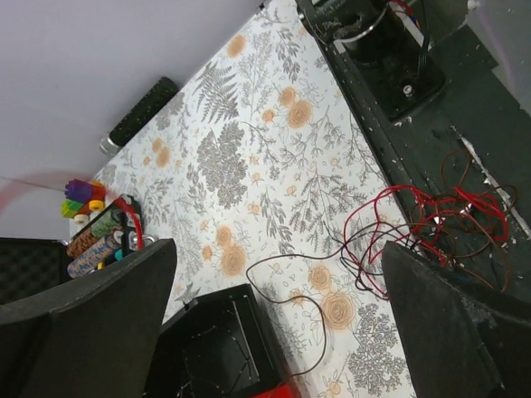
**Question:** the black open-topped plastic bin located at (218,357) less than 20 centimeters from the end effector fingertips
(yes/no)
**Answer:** No.

